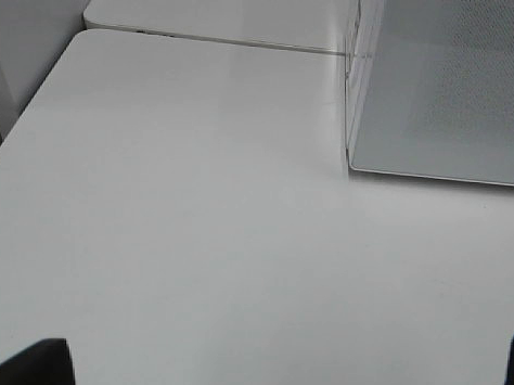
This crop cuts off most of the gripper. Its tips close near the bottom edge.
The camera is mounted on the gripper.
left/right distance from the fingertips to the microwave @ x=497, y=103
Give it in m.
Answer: 0.177 metres right
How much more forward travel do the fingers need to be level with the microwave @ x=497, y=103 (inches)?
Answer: about 14.2 inches
